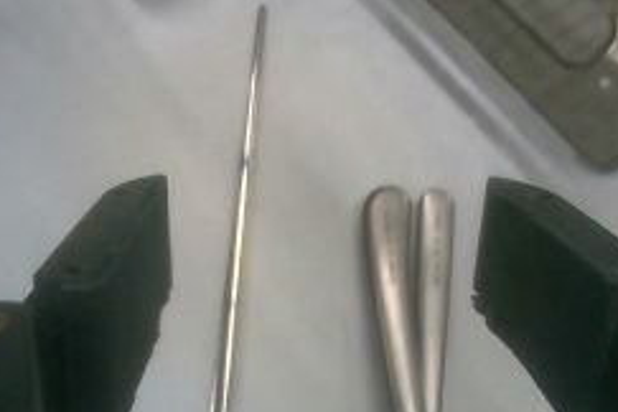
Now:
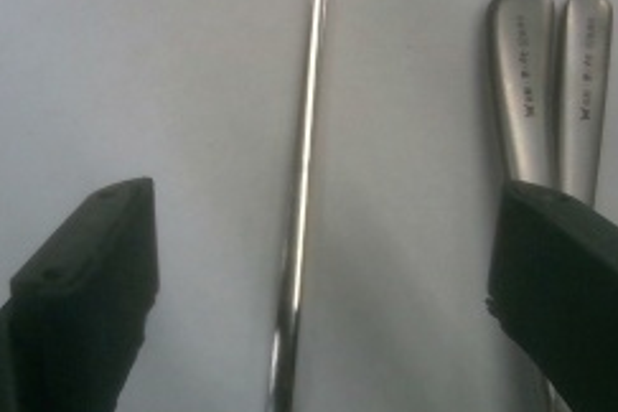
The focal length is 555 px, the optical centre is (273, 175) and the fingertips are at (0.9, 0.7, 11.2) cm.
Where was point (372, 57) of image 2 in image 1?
[281, 239]
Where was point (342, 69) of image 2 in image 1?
[259, 248]
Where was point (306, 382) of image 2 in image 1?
out of view
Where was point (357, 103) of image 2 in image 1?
[270, 273]
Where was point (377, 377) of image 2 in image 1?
out of view
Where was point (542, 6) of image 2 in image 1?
[403, 201]
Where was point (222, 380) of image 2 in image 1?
out of view
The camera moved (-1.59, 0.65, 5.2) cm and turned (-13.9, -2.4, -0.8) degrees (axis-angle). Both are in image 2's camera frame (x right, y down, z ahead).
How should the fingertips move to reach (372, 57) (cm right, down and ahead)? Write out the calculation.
Same point in image 1: (281, 239)
Lens distortion: small
With the camera's turn undone = (281, 239) rotated by (13.9, 2.4, 0.8) degrees = (304, 104)
Disparity in x = 304 - 372 = -68 px
Pixels from centre = 304 - 273 = 31 px
Depth = (focal length * move right - pixels from centre * move ahead) / disparity = (555 * (-1.59) - 31 * 5.2) / (-68) = (-882.45 - 161.2) / (-68) = -1043.65 / (-68) = 15.3 cm
Right of the camera = (x - centre x) * depth / focal length = (372 - 273) * 15.3 / 555 = 2.7 cm
Down from the camera = (y - centre y) * depth / focal length = (57 - 175) * 15.3 / 555 = -3.3 cm
Offset = (right, down, depth) - fingertips = (2.7, -3.3, 15.3) - (0.9, 0.7, 11.2) = (1.8, -4.0, 4.1) cm
If I closed now, would that point be between the fingertips? no
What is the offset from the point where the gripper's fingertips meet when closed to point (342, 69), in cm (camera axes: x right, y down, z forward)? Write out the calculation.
Same point in image 1: (259, 248)
Lens distortion: small
With the camera's turn undone = (259, 248) rotated by (13.9, 2.4, 0.8) degrees = (282, 113)
Disparity in x = 282 - 342 = -60 px
Pixels from centre = 282 - 273 = 9 px
Depth = (focal length * move right - pixels from centre * move ahead) / disparity = (555 * (-1.59) - 9 * 5.2) / (-60) = (-882.45 - 46.8) / (-60) = -929.25 / (-60) = 15.5 cm
Right of the camera = (x - centre x) * depth / focal length = (342 - 273) * 15.5 / 555 = 1.9 cm
Down from the camera = (y - centre y) * depth / focal length = (69 - 175) * 15.5 / 555 = -3.0 cm
Offset = (right, down, depth) - fingertips = (1.9, -3.0, 15.5) - (0.9, 0.7, 11.2) = (1.0, -3.7, 4.3) cm
If I closed now, would that point be between the fingertips? no
